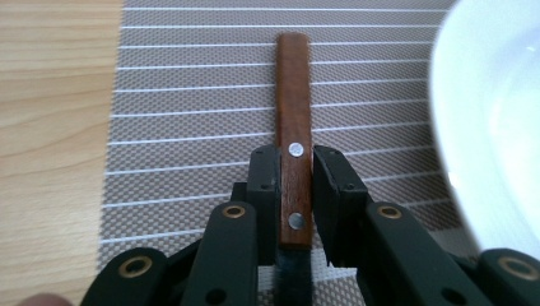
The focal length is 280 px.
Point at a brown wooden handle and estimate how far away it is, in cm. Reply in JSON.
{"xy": [293, 123], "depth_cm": 10.2}
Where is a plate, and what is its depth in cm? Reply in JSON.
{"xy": [484, 69], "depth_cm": 11.3}
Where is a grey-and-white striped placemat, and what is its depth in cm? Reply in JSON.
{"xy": [191, 117], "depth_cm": 12.2}
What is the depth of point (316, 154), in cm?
9.1
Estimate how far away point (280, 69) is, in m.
0.118
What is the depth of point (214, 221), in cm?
6.5
